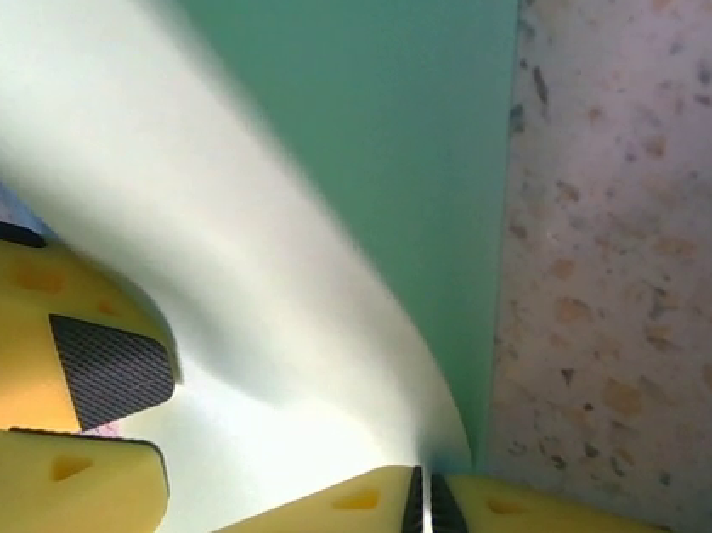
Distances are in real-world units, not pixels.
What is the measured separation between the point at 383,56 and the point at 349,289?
0.103 ft

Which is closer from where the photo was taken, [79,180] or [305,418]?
[305,418]

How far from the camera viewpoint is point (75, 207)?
138mm

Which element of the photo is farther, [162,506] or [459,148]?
[162,506]

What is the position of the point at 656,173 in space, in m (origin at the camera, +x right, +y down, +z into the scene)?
(0.025, -0.008, 0.053)

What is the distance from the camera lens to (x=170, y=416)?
152mm

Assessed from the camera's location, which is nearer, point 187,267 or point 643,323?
point 643,323

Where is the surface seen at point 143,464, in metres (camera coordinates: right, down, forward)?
(-0.032, 0.030, 0.106)

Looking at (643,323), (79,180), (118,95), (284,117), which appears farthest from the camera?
(79,180)

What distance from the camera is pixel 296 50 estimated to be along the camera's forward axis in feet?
0.249

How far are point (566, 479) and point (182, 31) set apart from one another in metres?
0.074

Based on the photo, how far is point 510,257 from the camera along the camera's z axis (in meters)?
0.067

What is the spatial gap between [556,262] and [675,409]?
18 millimetres

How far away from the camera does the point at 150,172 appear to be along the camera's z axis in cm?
11.1

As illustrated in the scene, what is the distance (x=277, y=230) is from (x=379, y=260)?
1.8cm

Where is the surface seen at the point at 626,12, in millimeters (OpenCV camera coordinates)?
(21, -20, 50)

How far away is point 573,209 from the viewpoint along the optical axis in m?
0.060

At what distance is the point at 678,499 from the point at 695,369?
0.64 inches

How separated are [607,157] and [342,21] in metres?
0.031

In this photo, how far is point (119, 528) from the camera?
0.348 ft

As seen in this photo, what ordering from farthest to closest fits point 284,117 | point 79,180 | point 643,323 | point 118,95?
point 79,180 > point 118,95 > point 284,117 > point 643,323

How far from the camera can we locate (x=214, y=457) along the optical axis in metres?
0.145

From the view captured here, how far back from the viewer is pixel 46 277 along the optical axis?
0.451 ft
